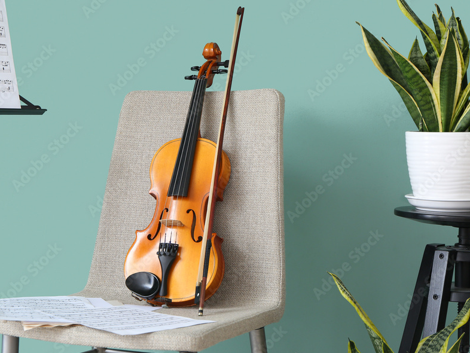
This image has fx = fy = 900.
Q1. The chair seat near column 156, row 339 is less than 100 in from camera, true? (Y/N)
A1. Y

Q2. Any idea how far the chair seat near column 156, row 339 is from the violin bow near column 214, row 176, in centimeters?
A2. around 43.0 cm

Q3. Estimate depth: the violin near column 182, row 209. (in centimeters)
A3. around 206.7 cm

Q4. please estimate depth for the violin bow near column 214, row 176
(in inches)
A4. around 79.6 in

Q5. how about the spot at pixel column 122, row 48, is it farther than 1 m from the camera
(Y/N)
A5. Y

